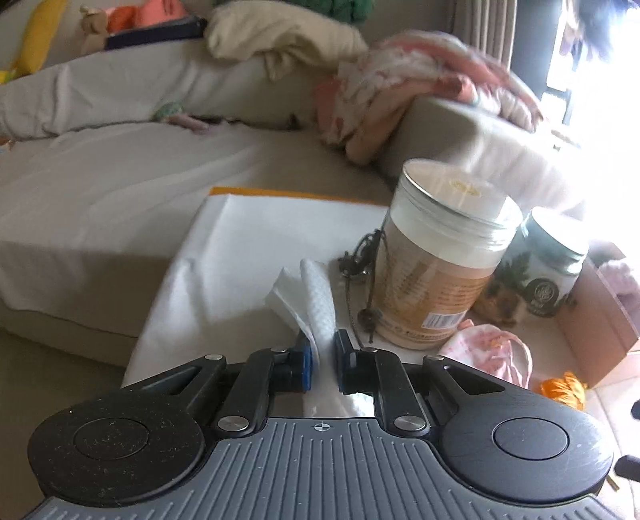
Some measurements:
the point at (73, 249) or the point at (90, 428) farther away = point at (73, 249)
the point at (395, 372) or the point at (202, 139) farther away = point at (202, 139)
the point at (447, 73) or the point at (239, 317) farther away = point at (447, 73)
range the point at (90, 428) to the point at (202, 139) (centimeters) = 69
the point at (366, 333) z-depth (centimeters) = 19
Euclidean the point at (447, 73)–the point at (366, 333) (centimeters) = 53
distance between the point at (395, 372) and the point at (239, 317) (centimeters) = 12
